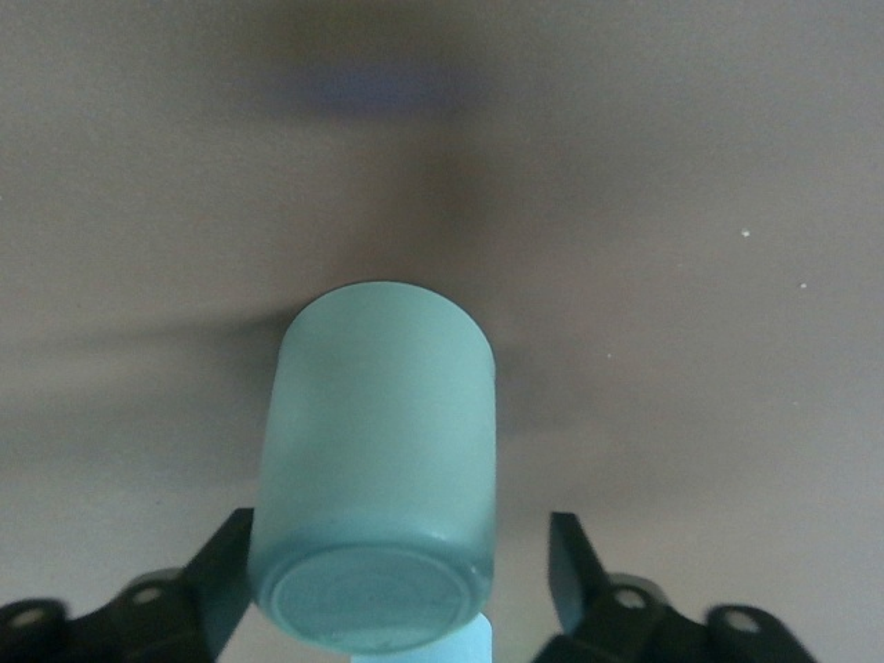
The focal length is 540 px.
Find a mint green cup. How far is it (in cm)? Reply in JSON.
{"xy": [373, 551], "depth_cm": 10.8}
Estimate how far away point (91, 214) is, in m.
0.150
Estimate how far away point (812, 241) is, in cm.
16.7
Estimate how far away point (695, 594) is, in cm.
27.7
